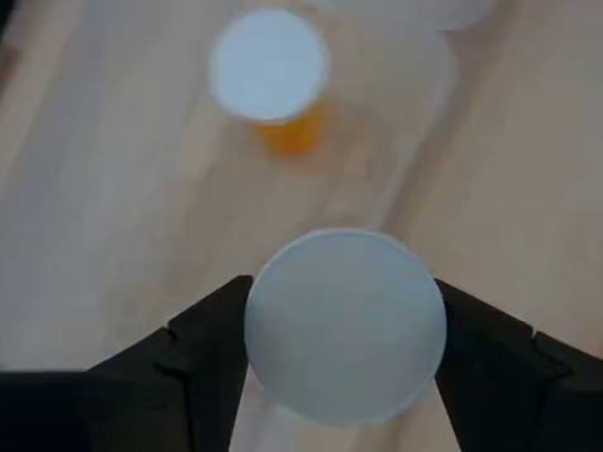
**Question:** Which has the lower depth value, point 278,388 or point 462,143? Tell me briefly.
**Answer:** Point 278,388 is the nearer one.

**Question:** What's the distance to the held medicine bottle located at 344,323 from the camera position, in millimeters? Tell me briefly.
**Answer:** Roughly 90 millimetres.

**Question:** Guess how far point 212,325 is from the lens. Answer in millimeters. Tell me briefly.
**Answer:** Somewhere near 76 millimetres.

